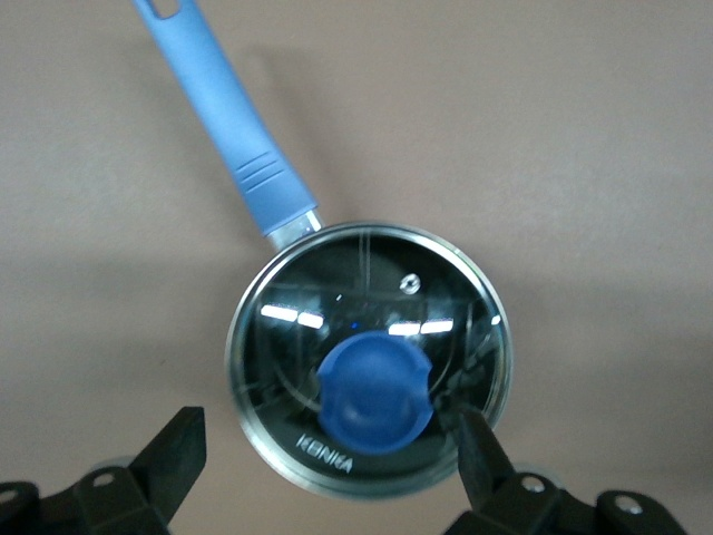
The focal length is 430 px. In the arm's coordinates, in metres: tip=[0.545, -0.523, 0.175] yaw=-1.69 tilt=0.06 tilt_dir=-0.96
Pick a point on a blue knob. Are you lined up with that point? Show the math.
Blue knob: at (372, 390)
Spot straight below the gripper: (334, 394)
Error right in the picture ≈ 0.018 m
Error up in the picture ≈ 0.001 m
Picture right, in the arm's axes = (cos(yaw), sin(yaw)) = (cos(-1.69), sin(-1.69)) = (-0.119, -0.993)
Picture up, in the arm's axes = (-sin(yaw), cos(yaw)) = (0.993, -0.119)
Move = error right × picture right + error up × picture up = 0.018 × (-0.119, -0.993) + 0.001 × (0.993, -0.119) = (-0.001, -0.018) m
New position = tip + move = (0.545, -0.523) + (-0.001, -0.018) = (0.544, -0.541) m
Length of the move = √((-0.001)² + (-0.018)²) = 0.018 m
Lined up (within 0.02 m)? 0.018 < 0.02, so yes
